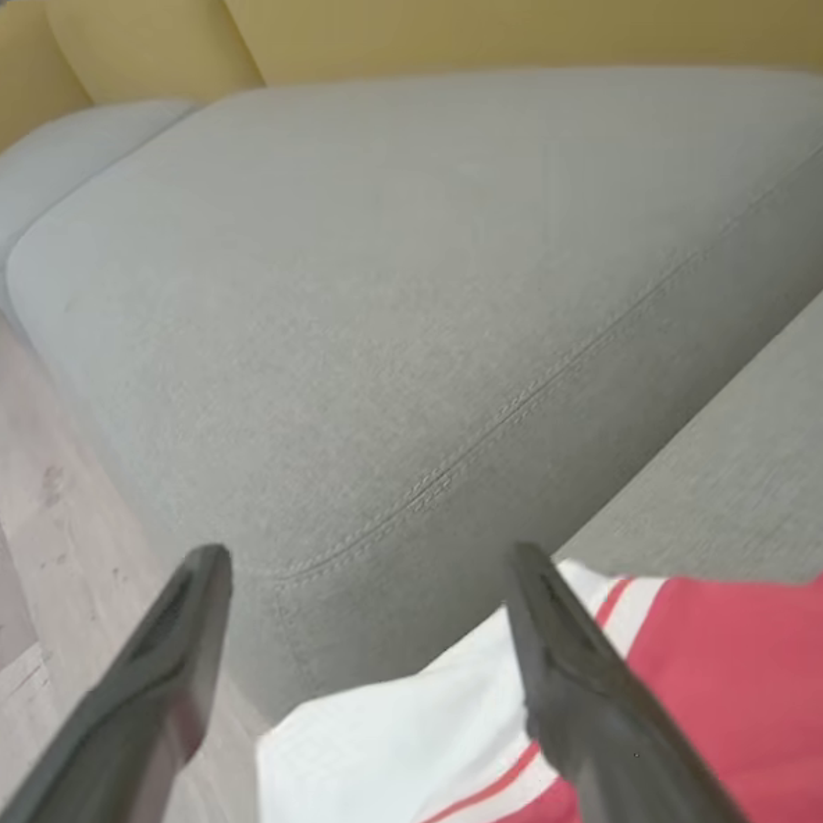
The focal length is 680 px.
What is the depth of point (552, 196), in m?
0.442
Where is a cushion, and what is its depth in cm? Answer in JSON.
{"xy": [402, 294], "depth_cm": 43.3}
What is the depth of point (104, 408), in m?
0.569
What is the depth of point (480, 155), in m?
0.514
